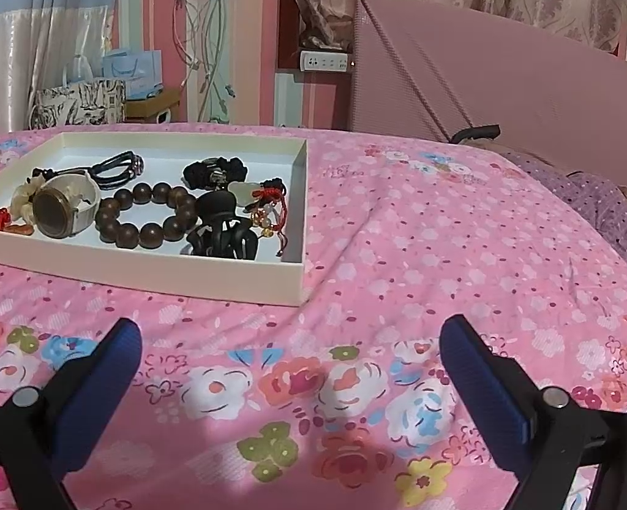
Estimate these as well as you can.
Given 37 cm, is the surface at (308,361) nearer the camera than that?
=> yes
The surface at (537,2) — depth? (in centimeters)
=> Depth: 87.8 cm.
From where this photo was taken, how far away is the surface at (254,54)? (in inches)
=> Maybe 38.4 in.
